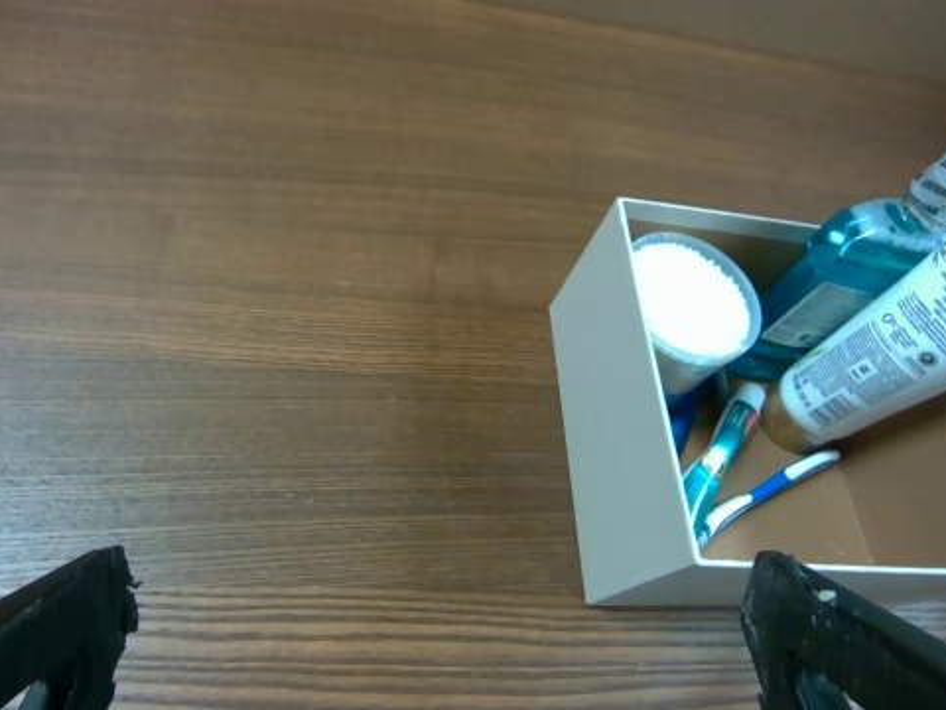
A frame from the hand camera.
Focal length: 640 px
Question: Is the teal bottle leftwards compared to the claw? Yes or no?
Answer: no

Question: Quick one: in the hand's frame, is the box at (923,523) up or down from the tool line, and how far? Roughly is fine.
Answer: 16 centimetres down

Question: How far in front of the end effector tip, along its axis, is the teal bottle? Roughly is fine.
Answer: 23 centimetres

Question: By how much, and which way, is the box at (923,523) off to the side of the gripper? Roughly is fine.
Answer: 26 centimetres to the right

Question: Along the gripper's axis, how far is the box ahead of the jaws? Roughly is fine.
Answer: 20 centimetres

